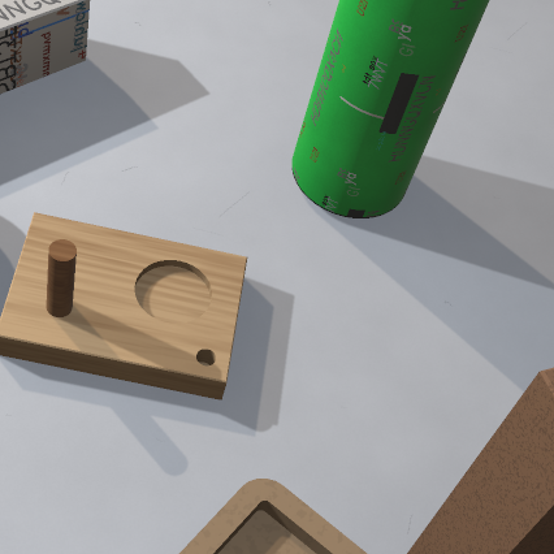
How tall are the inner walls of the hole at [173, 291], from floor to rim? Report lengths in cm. 0.4
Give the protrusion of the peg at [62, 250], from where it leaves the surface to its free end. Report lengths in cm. 3.5
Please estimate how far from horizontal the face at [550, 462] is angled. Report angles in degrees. 90
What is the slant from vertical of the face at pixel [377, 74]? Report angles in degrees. 0
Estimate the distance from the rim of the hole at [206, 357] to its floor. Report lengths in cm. 0.9
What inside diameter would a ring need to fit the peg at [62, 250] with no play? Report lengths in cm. 1.0
